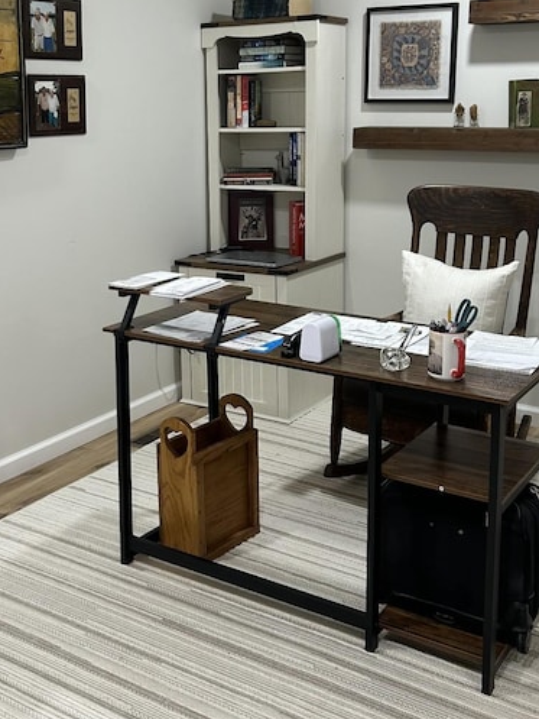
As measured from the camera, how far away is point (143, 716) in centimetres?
235

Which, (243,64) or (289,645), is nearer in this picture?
(289,645)

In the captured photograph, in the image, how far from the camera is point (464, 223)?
373 cm

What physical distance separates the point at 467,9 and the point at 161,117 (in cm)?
146

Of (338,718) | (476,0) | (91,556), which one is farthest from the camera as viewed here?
(476,0)

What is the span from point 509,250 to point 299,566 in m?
1.51

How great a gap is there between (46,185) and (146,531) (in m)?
1.42

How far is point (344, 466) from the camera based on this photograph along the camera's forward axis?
3.69 m

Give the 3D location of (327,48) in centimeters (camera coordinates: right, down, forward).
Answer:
(27, -144, 412)

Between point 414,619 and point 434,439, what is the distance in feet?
1.64

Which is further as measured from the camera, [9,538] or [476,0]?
[476,0]

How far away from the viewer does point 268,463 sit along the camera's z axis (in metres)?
3.82

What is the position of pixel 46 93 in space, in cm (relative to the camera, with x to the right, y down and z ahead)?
(-88, -105, 348)

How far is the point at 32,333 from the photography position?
3.66 metres

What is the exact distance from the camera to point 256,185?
172 inches

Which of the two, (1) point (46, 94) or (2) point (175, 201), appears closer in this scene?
(1) point (46, 94)

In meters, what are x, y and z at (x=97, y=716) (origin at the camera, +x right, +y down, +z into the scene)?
(-0.43, 0.87, 2.35)

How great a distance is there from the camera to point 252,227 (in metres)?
4.53

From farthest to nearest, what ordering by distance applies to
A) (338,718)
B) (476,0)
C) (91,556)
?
1. (476,0)
2. (91,556)
3. (338,718)

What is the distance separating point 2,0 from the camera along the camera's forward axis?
321 cm

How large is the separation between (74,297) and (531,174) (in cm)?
205

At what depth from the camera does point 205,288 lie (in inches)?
112

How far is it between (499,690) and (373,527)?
1.67 feet
